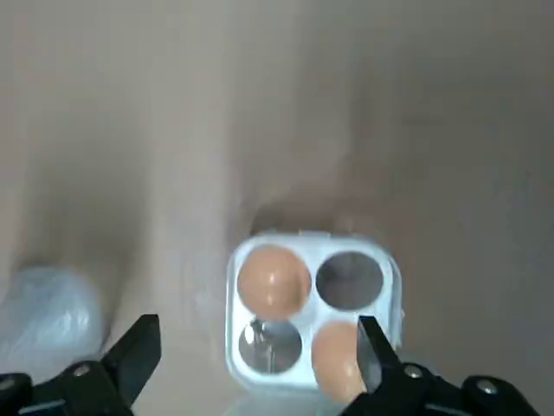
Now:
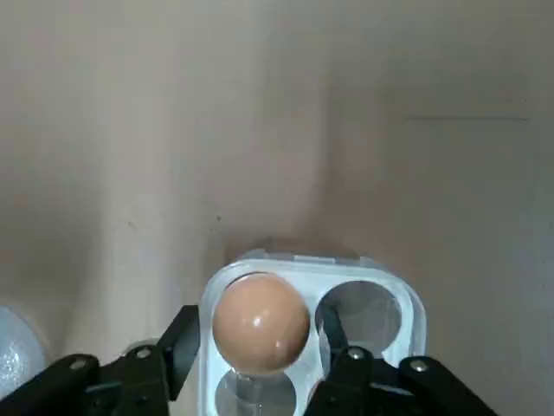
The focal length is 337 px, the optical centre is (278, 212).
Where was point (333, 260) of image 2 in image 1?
[331, 235]
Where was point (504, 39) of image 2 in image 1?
[472, 58]
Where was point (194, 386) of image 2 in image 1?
[219, 337]
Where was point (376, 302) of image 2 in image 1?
[365, 269]
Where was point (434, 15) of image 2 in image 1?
[415, 38]
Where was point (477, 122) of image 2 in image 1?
[450, 125]
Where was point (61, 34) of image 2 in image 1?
[115, 53]
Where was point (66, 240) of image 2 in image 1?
[118, 219]
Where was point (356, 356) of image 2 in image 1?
on the gripper
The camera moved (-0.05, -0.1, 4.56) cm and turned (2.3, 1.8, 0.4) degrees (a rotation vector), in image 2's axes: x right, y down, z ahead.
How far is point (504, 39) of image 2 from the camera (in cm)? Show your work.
In image 1: (472, 58)
Lens distortion: small
Corrected for the turn = (472, 58) rotated by (-2.3, -1.8, -0.4) degrees = (454, 75)
Disparity in x = 454 - 504 = -50 px
Pixels from centre = 454 - 278 = 176 px
Depth = (focal length · move right - pixels from centre · move ahead) / disparity = (337 · (-0.05) - 176 · 4.56) / (-50) = (-16.85 - 802.56) / (-50) = -819.41 / (-50) = 16.4 cm
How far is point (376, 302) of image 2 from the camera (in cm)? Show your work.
In image 1: (365, 269)
Lens distortion: small
Corrected for the turn = (365, 269) rotated by (-2.3, -1.8, -0.4) degrees = (355, 282)
Disparity in x = 355 - 376 = -21 px
Pixels from centre = 355 - 278 = 77 px
Depth = (focal length · move right - pixels from centre · move ahead) / disparity = (337 · (-0.05) - 77 · 4.56) / (-21) = (-16.85 - 351.12) / (-21) = -367.97 / (-21) = 17.5 cm
